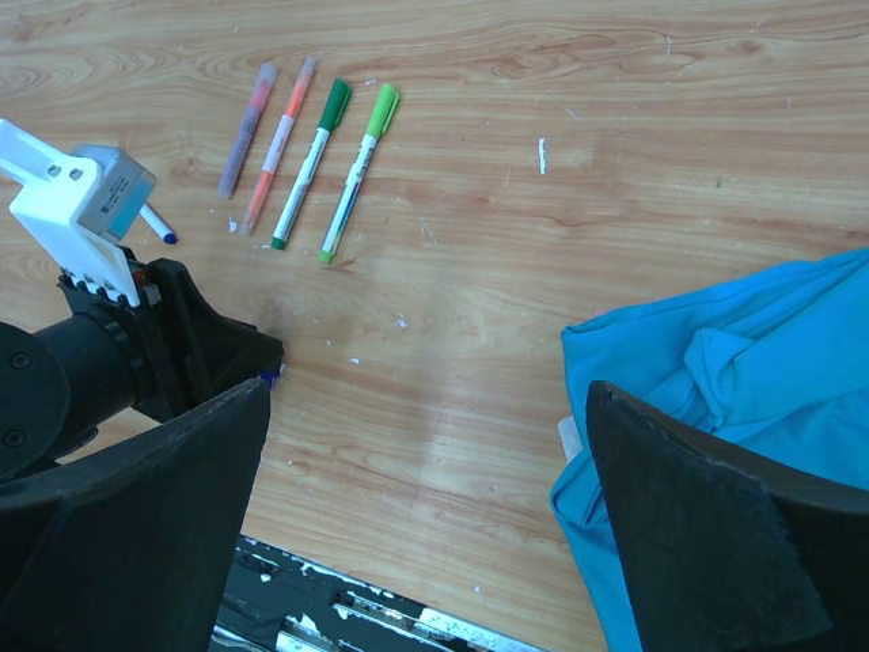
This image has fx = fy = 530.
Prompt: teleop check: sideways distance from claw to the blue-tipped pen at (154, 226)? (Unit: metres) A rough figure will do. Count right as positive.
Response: -0.23

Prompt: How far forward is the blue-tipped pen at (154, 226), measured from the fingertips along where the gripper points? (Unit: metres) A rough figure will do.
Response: 0.28

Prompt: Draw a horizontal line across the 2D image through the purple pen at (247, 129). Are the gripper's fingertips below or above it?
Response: below

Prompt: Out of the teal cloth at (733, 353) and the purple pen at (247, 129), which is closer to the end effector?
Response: teal cloth

